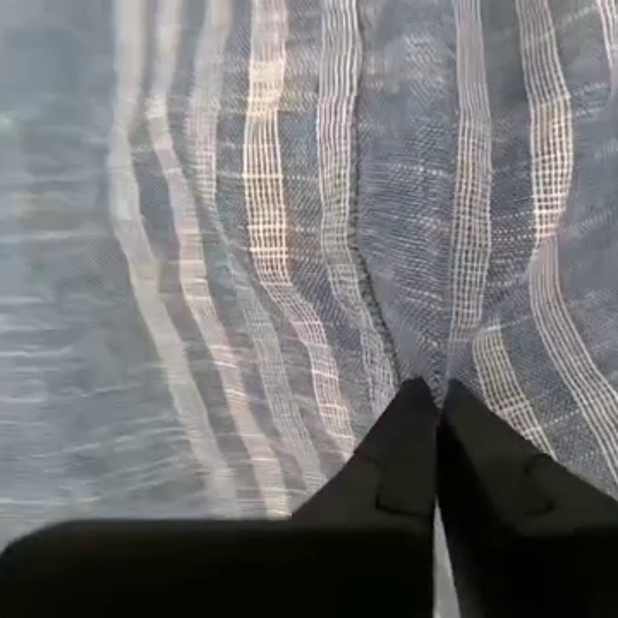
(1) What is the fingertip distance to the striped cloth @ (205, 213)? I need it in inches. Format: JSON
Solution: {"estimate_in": 4}
